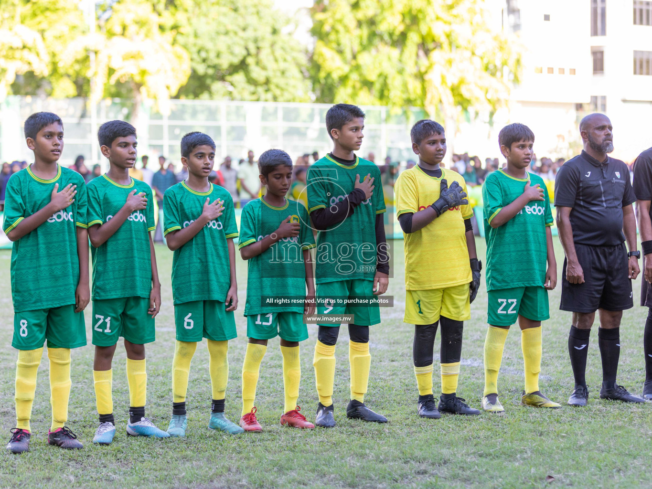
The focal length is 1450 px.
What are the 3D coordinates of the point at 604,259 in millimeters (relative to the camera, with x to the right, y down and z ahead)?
(1987, 104, 10358)

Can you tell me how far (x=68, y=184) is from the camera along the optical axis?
28.7ft

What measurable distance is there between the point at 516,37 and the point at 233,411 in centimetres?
5166

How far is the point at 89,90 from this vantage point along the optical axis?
203 feet

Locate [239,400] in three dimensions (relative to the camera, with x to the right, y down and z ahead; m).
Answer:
(-0.64, 1.16, 10.74)

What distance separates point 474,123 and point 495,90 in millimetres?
4621

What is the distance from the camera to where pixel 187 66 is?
5844 centimetres

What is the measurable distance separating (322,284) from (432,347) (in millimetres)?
936

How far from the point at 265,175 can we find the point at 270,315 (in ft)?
3.04

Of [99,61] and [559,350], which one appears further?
[99,61]

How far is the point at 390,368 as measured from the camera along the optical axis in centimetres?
1259

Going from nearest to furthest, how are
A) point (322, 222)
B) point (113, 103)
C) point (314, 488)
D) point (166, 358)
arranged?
point (314, 488) → point (322, 222) → point (166, 358) → point (113, 103)

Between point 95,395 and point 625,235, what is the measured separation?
4.11 metres

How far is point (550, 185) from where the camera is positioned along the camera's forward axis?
123 ft

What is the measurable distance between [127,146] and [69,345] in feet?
4.29

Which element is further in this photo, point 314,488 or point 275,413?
point 275,413

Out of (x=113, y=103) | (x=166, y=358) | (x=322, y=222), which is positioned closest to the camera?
(x=322, y=222)

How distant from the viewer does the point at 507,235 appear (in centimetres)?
1019

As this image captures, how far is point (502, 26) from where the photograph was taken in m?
67.2

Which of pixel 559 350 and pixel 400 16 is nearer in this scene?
pixel 559 350

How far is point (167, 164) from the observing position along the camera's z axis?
4285 cm

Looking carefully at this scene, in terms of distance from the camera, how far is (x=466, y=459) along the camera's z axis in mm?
7917

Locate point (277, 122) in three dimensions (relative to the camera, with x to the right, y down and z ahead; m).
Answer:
(-1.83, -4.60, 54.97)
